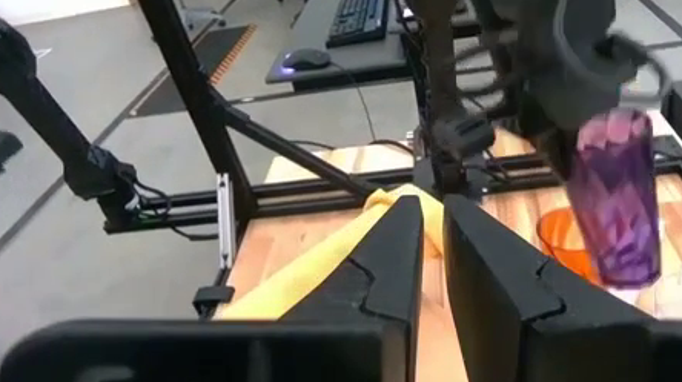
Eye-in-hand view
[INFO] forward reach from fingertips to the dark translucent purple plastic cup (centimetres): 27.6
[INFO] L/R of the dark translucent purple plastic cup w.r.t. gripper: right
